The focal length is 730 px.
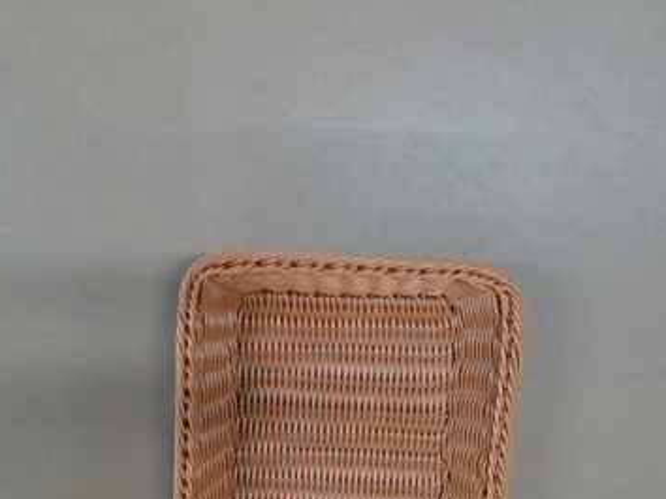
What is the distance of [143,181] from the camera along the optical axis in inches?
22.36

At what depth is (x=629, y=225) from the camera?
566mm

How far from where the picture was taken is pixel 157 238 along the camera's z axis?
1.872 feet

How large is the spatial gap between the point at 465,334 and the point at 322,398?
4.86 inches

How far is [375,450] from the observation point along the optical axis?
574 mm

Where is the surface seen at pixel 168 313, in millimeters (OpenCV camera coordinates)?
(-130, 51, 574)

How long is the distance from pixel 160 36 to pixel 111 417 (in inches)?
11.76

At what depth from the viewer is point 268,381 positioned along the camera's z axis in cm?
57.2

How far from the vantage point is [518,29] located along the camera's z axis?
0.559m

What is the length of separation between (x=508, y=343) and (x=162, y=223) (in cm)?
27.7

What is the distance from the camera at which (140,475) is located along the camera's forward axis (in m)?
0.582

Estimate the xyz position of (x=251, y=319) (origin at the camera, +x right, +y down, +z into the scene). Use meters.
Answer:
(-0.064, 0.055, 0.569)

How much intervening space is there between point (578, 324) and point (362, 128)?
23.0cm

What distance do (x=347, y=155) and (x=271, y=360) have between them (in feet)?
0.558

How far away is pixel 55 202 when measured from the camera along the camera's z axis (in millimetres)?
570

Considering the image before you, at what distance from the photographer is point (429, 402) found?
572 millimetres

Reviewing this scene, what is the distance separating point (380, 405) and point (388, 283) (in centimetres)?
10.0

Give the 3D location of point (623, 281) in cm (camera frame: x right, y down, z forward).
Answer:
(22.9, 2.6, 56.9)
